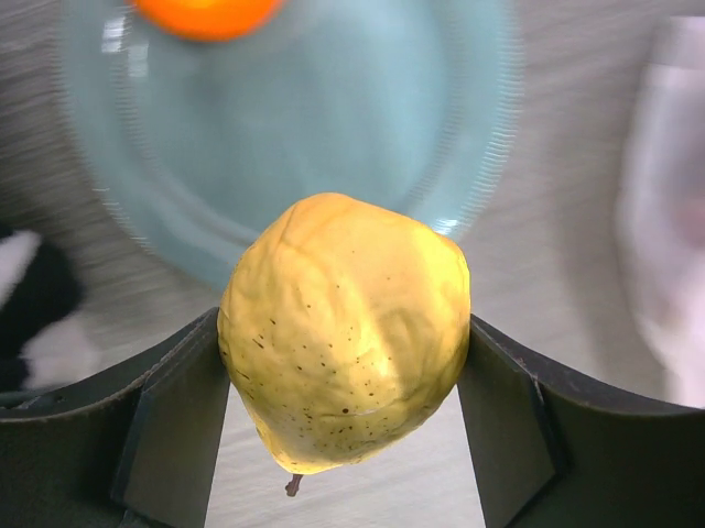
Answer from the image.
Between the spot at pixel (335, 404) and the spot at pixel (19, 179), which is at greater depth? spot at pixel (19, 179)
Between the spot at pixel (492, 144) and the spot at pixel (83, 383), which is at greater depth? spot at pixel (492, 144)
the depth at the spot at pixel (437, 150)? Use cm. 22.6
Tell me how far into the scene the spot at pixel (568, 209) sits, measured from the camera. Use cm. 25.0
So how far is the spot at pixel (335, 404) from the spot at pixel (492, 144)? Use cm. 16.8
the depth at the spot at pixel (377, 105)? Use cm. 22.2
distance from the spot at pixel (437, 150) to the spot at pixel (83, 383)? Use cm. 19.1
